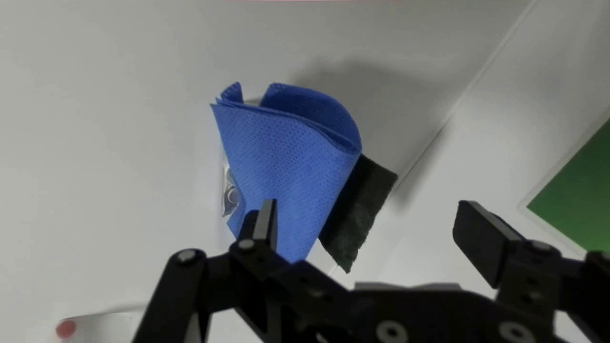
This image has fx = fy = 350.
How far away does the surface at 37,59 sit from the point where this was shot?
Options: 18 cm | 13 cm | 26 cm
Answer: 26 cm
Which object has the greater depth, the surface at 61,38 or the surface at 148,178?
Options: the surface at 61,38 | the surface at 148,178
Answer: the surface at 148,178
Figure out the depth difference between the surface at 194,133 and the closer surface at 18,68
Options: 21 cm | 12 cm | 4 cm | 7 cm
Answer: 7 cm
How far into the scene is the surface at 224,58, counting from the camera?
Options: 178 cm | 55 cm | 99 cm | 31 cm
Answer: 31 cm
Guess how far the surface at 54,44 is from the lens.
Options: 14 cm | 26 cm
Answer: 26 cm
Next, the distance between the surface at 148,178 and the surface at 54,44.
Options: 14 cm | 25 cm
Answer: 14 cm
